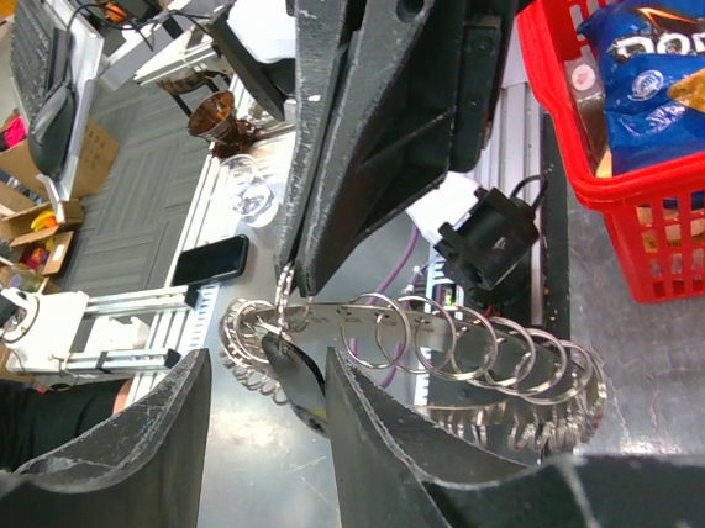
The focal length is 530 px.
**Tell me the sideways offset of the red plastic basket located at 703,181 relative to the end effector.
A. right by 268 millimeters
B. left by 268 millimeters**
A.

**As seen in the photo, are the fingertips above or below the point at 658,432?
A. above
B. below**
A.

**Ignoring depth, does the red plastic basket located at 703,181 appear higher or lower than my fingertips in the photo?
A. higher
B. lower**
A.

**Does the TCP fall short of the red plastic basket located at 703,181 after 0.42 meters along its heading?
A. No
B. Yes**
A.

